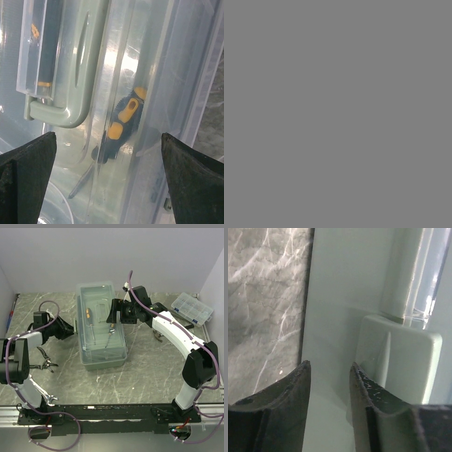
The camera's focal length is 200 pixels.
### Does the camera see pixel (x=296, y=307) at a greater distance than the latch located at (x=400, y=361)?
yes

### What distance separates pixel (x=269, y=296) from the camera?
about 17.2 cm

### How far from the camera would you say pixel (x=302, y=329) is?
about 21.5 cm

